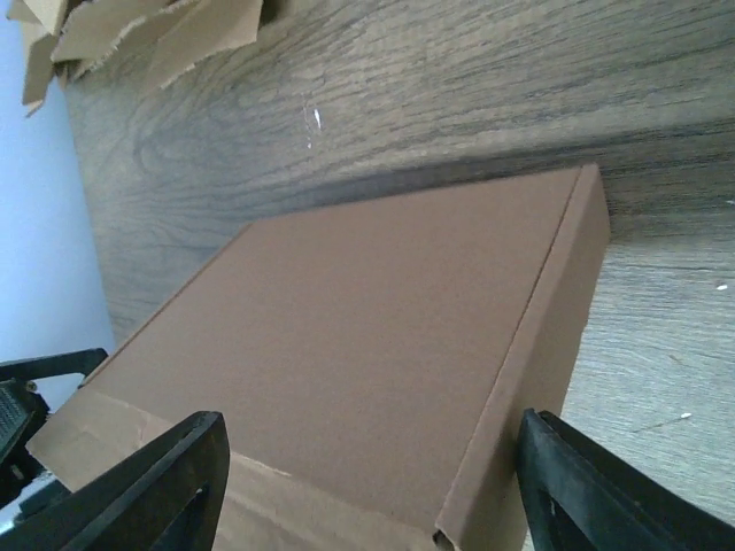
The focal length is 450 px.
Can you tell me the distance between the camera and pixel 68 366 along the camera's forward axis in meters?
0.223

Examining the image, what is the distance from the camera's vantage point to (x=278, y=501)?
10.2cm

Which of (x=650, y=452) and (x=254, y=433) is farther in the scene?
(x=650, y=452)

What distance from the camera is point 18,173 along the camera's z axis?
0.614 meters

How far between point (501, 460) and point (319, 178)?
0.710 ft

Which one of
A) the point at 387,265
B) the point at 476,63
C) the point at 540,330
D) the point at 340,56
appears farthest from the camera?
the point at 340,56

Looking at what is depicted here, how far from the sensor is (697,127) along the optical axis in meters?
0.144

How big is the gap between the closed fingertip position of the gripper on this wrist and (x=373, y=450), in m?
0.005

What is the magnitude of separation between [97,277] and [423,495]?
0.742 metres

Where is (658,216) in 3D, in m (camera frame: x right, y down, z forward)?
(0.103, -0.021, 0.156)

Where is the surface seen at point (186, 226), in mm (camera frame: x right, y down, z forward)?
(-166, -45, 415)

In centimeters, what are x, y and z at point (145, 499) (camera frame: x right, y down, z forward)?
(-3.2, 3.2, 6.4)

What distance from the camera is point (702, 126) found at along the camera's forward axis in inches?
5.62

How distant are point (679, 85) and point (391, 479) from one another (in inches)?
5.98

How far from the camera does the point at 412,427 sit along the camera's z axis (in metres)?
0.099

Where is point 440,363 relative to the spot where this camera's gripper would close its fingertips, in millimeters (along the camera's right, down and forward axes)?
(17, -13, 16)

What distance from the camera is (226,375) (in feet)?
0.496

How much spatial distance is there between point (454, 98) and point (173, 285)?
0.363 metres

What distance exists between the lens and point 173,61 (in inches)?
12.27

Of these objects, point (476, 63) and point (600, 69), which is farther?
point (476, 63)

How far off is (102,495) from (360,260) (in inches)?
4.99

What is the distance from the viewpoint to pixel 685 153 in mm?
147

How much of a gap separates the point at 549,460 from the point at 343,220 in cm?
15.8

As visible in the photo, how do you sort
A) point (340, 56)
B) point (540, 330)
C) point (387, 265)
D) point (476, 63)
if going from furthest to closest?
point (340, 56) → point (476, 63) → point (387, 265) → point (540, 330)

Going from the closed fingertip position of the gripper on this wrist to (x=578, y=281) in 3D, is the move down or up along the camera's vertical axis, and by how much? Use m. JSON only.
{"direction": "up", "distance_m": 0.033}

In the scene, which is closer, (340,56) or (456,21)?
(456,21)

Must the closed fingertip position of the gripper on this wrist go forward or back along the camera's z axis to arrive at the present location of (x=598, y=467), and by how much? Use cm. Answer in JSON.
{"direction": "back", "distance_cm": 2.7}
